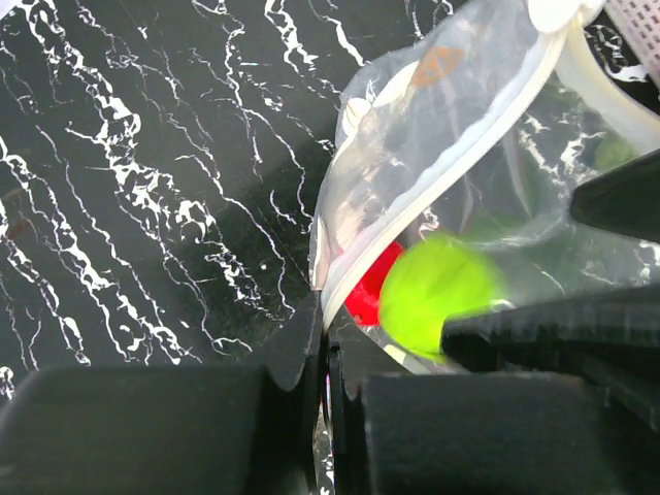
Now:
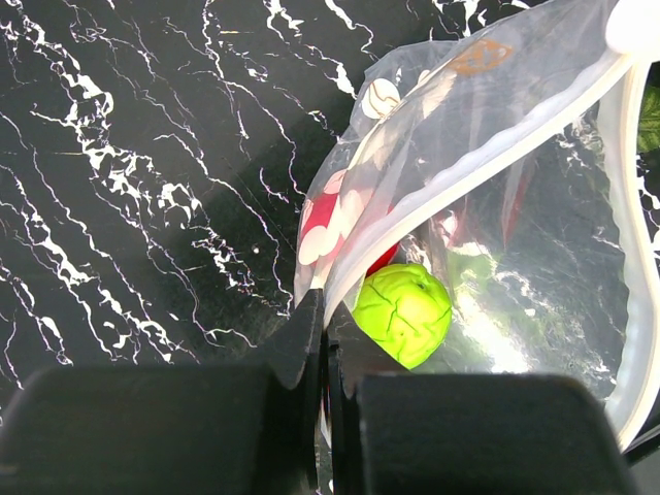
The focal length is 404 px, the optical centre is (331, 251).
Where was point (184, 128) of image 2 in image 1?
[203, 150]
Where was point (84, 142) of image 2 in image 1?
[111, 159]
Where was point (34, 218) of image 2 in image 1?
[63, 226]
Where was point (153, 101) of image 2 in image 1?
[176, 124]
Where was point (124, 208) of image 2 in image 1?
[144, 221]
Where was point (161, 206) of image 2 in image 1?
[178, 221]
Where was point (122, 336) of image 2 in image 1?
[136, 339]
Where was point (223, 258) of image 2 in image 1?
[232, 272]
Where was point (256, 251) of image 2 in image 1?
[263, 267]
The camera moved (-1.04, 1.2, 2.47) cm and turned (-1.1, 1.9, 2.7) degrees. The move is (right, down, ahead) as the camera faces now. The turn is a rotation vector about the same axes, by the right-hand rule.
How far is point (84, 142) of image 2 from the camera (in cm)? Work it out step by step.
Match in image 1: (111, 159)
Lens distortion: small
Corrected for the turn = (111, 159) rotated by (1.1, -1.9, -2.7) degrees = (88, 160)
Shift in y = 160 - 142 = 18 px
Pixels from centre = 160 - 251 = -91 px
Depth = (focal length * move down - pixels from centre * move ahead) / shift = (404 * 1.2 - (-91) * 2.47) / 18 = (484.8 - (-224.77)) / 18 = 709.57 / 18 = 39.4 cm
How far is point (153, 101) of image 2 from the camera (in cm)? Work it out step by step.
Match in image 1: (176, 124)
Lens distortion: small
Corrected for the turn = (176, 124) rotated by (1.1, -1.9, -2.7) degrees = (153, 122)
Shift in y = 122 - 101 = 21 px
Pixels from centre = 122 - 251 = -129 px
Depth = (focal length * move down - pixels from centre * move ahead) / shift = (404 * 1.2 - (-129) * 2.47) / 21 = (484.8 - (-318.63)) / 21 = 803.43 / 21 = 38.3 cm
